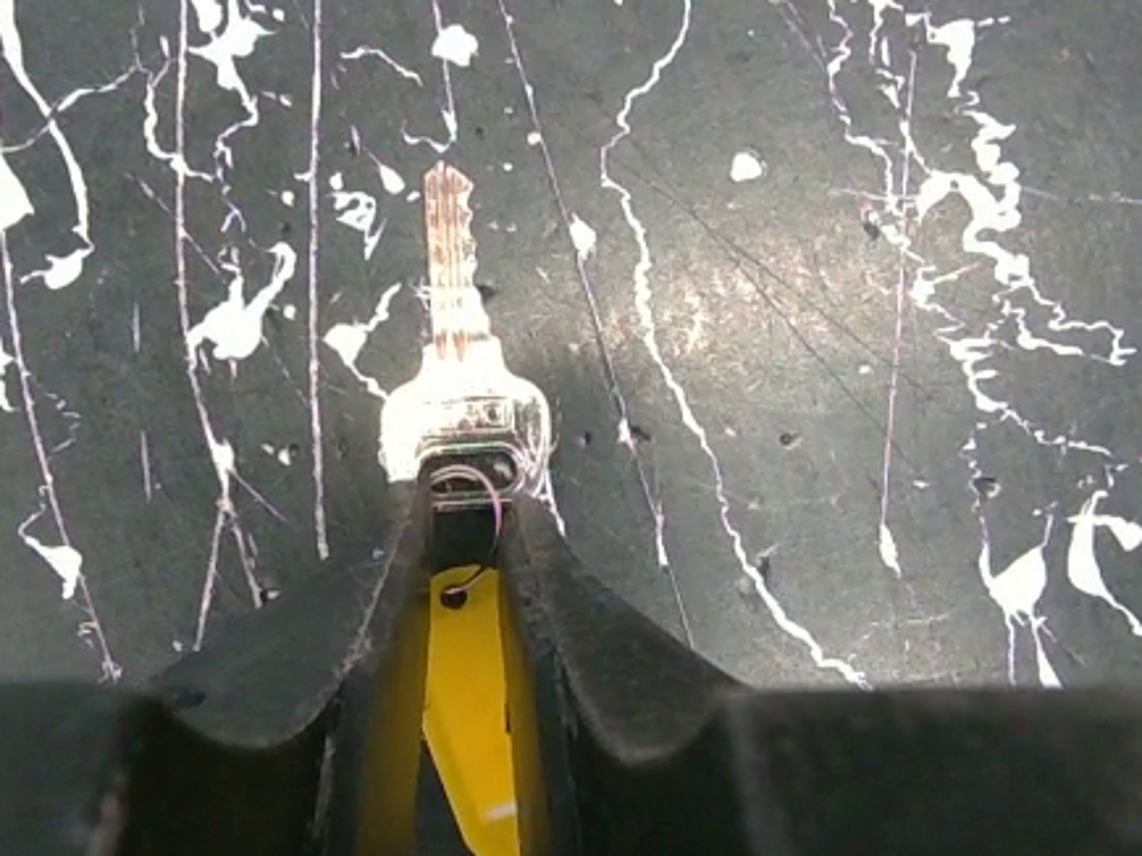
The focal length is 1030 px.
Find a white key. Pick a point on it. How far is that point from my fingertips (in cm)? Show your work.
Where the fingertips would meet: pixel (461, 516), depth ≈ 14.9 cm
White key: pixel (468, 424), depth ≈ 15.6 cm
Ahead = object depth - fingertip depth = 15.6 - 14.9 = 0.7 cm
Right of the fingertips ≈ 0.1 cm
Down from the fingertips ≈ -1.3 cm
Straight-line distance = √(ahead² + right² + down²) = √(0.7² + 0.1² + (-1.3)²) = 1.5 cm
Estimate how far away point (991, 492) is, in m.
0.15
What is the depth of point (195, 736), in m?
0.04
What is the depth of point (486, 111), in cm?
16.0
